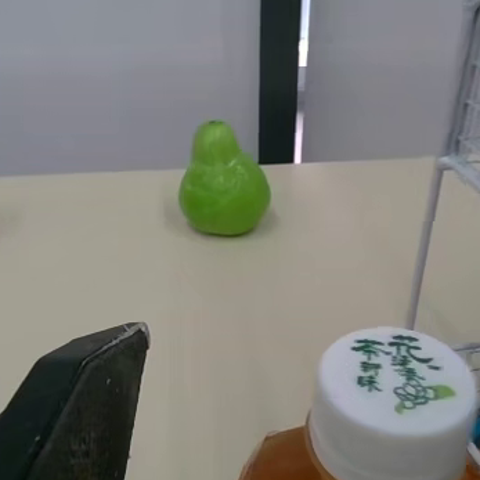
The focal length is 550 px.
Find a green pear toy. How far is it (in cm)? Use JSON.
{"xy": [223, 191], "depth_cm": 42.0}
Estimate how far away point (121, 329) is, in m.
0.093
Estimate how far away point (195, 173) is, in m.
0.427
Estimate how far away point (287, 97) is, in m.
0.696
